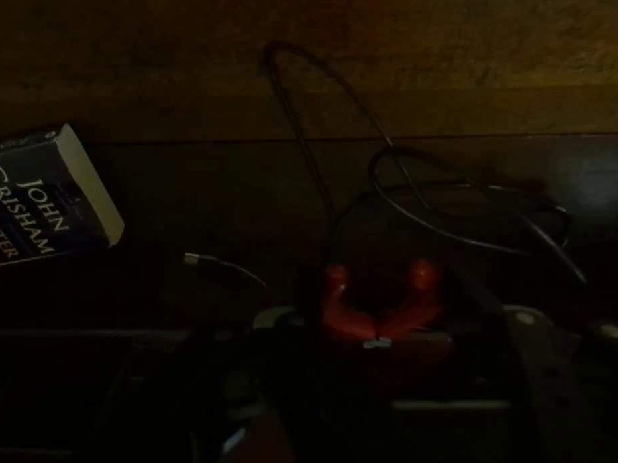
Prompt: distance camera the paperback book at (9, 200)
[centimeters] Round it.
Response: Approximately 41 cm

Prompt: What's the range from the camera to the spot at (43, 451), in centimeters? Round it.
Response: Approximately 45 cm

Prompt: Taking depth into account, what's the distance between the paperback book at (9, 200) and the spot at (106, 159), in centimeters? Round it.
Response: Approximately 9 cm

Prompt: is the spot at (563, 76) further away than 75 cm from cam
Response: No

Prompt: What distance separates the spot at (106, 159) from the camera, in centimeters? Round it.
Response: Approximately 42 cm

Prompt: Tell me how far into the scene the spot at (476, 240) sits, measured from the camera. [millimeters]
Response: Approximately 446 mm

